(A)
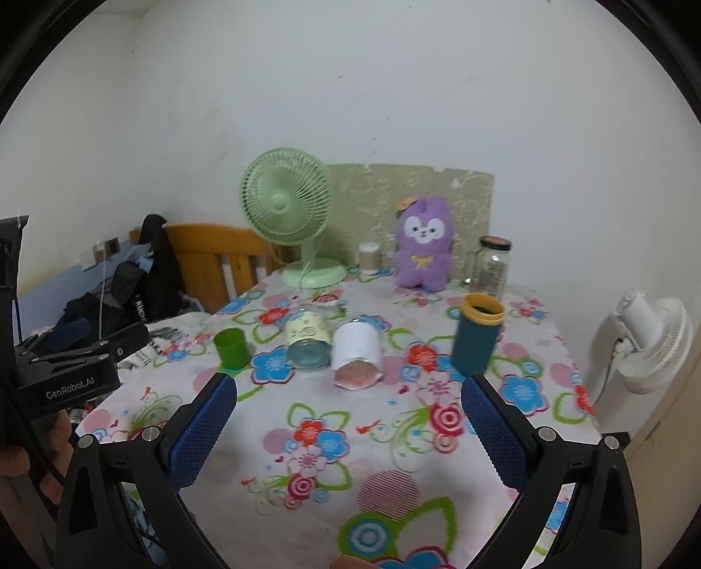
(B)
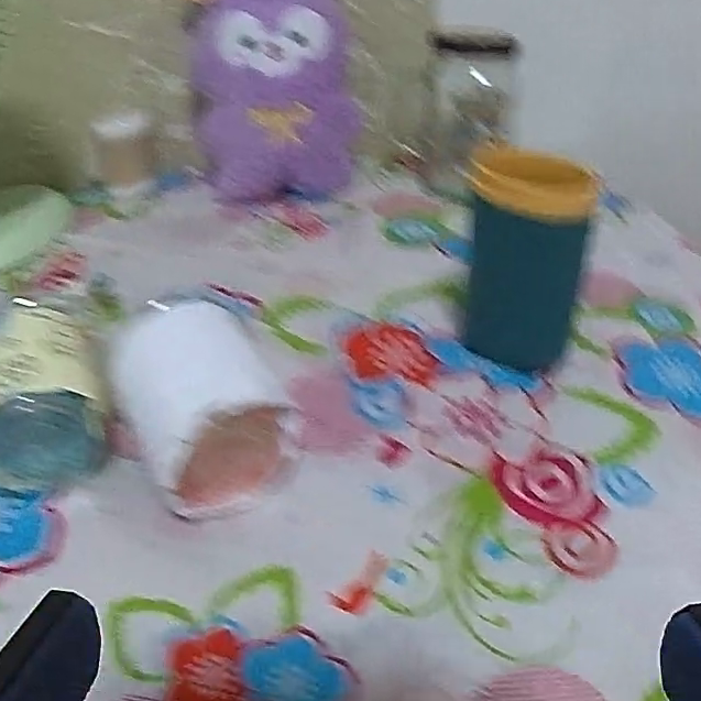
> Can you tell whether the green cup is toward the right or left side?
Right.
